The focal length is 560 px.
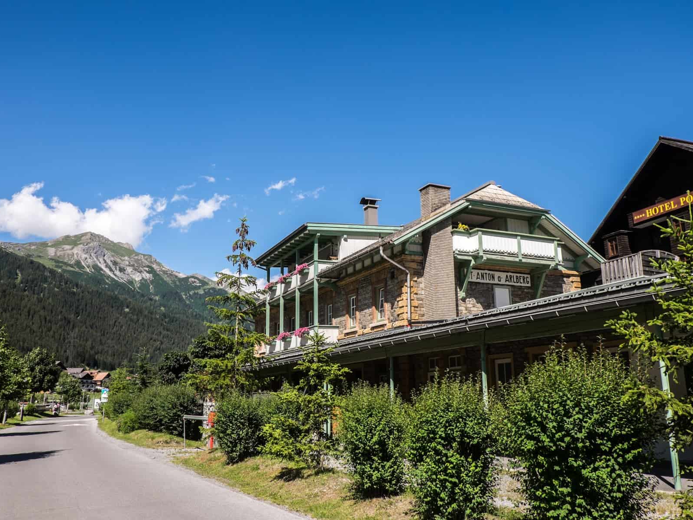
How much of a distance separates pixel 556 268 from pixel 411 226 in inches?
268

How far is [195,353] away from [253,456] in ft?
82.5

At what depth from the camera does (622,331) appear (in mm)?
5563

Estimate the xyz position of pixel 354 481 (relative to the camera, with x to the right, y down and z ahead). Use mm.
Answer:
(160, 4428, 11093)

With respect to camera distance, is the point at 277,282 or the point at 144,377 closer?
the point at 277,282

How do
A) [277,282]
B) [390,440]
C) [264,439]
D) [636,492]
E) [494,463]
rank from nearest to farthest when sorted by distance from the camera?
[636,492]
[494,463]
[390,440]
[264,439]
[277,282]

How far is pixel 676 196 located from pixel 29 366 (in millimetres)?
73449

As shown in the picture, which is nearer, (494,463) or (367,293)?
(494,463)

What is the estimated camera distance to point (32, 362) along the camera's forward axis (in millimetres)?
72096

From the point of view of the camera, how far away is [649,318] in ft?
32.5

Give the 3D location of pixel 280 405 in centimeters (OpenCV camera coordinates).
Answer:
(-176, 389, 1482)

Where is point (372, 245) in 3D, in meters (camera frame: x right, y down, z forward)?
(1.06, -0.57, 22.73)

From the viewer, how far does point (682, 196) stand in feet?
77.3

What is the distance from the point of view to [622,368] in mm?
7154

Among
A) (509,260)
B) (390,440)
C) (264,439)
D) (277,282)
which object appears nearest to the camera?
(390,440)

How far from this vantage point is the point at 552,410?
22.2 feet

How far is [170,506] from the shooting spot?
433 inches

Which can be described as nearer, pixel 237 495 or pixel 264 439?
pixel 237 495

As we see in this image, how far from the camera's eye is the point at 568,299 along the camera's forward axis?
11170 millimetres

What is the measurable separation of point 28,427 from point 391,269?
39282 millimetres

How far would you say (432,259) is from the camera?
21.6 meters

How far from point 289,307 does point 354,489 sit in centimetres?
2299

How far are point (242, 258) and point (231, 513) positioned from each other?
45.3ft
